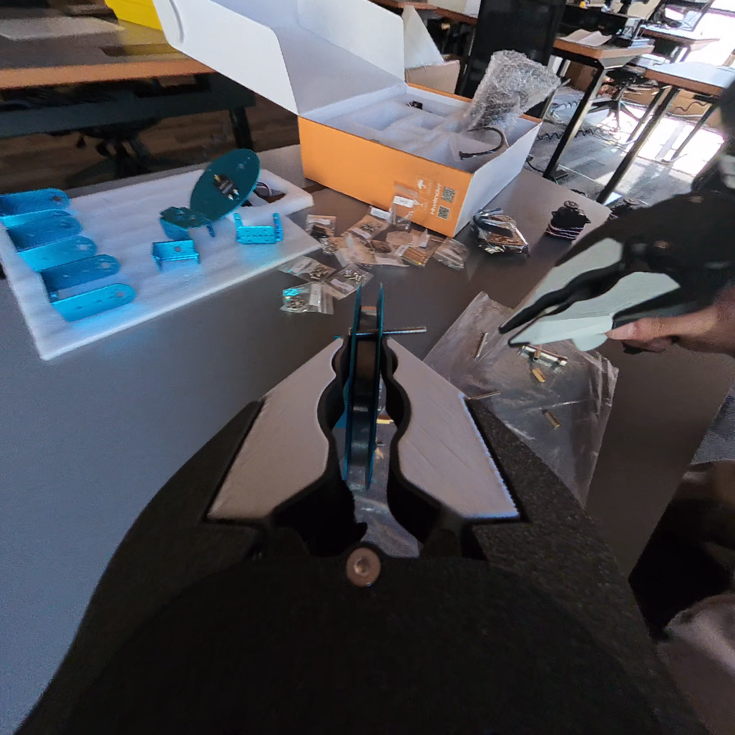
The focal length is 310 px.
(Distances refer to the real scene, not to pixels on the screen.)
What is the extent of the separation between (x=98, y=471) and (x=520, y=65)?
790 mm

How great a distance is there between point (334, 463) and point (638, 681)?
59 millimetres

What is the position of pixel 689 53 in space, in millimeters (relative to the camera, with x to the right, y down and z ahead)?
(2773, -2707, 2655)

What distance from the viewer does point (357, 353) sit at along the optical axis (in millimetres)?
130

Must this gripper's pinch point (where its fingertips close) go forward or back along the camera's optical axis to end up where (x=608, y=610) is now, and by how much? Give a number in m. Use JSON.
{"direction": "back", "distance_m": 0.103}

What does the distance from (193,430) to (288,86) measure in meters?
0.499

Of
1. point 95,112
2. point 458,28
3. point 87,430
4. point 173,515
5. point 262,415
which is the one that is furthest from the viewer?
point 458,28

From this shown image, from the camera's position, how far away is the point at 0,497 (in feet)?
0.709

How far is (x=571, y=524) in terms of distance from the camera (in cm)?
6.2

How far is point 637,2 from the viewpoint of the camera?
287.2 centimetres

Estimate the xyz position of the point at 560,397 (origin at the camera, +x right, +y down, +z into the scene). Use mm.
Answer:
(192, 30, 307)

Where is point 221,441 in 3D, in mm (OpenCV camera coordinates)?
(-38, 19, 80)

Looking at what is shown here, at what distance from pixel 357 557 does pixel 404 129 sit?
64.4 centimetres

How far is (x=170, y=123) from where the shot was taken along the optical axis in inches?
95.48

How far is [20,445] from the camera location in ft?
0.780

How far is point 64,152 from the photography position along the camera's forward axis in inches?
79.48

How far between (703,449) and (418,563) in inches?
64.80

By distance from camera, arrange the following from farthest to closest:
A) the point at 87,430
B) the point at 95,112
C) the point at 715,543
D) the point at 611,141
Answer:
the point at 611,141
the point at 95,112
the point at 715,543
the point at 87,430

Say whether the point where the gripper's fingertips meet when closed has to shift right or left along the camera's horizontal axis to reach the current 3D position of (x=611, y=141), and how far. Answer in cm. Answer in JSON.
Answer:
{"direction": "right", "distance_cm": 246.4}

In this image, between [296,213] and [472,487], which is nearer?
[472,487]

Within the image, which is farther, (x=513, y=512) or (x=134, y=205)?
(x=134, y=205)

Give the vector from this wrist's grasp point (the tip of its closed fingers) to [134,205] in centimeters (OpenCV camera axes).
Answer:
(-32.6, -21.2, 28.0)

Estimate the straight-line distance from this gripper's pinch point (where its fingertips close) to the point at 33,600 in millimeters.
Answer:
257

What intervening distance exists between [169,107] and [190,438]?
119.1 centimetres

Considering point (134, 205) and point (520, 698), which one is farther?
point (134, 205)

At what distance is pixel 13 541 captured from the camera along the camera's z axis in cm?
20.3

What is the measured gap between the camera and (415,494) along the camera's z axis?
68 millimetres
